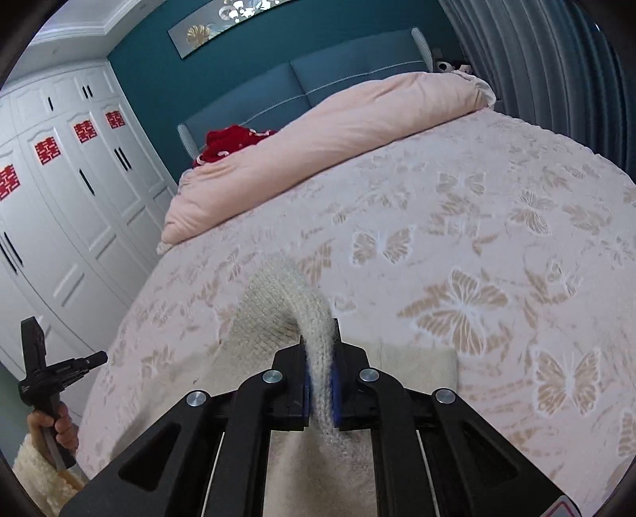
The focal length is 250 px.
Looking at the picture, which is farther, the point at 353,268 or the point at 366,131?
the point at 366,131

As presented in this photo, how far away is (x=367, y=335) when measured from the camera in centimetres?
31.6

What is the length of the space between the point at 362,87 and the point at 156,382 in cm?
146.1

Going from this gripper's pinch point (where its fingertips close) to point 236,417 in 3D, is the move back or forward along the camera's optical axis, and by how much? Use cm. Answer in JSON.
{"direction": "back", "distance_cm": 7.1}

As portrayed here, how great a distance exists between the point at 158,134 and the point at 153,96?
0.38m

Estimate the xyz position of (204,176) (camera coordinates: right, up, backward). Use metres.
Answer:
(-0.591, 0.467, -1.107)

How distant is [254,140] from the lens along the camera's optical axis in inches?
46.58

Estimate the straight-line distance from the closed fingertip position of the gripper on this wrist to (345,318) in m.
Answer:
0.23

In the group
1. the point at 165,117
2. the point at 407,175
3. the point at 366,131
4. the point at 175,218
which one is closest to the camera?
the point at 407,175

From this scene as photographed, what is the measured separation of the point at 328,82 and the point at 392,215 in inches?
55.30

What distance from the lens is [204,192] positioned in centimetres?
94.3

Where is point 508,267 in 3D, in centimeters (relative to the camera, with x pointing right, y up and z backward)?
(27.7, 0.0, -28.6)

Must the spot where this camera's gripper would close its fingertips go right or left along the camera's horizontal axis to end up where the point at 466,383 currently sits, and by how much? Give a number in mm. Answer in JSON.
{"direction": "right", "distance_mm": 157}

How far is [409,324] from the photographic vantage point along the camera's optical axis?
0.30 metres

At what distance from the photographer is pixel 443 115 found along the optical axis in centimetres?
85.2

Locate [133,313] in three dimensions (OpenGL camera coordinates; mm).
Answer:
(-683, -168, -706)

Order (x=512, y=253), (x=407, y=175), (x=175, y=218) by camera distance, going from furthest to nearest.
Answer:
(x=175, y=218) > (x=407, y=175) > (x=512, y=253)

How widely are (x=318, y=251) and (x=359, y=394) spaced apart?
0.44m

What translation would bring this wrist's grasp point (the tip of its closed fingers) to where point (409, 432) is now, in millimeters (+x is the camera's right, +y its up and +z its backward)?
(23, -7, 78)

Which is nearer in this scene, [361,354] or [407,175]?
[361,354]

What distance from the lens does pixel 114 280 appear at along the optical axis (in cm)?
117.7

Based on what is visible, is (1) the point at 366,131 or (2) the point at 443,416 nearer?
(2) the point at 443,416

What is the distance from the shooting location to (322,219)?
60.3 centimetres

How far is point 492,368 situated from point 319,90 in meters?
1.74

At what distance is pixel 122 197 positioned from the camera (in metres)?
1.34

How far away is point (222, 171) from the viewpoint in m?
1.01

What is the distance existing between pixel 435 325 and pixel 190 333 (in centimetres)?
48.8
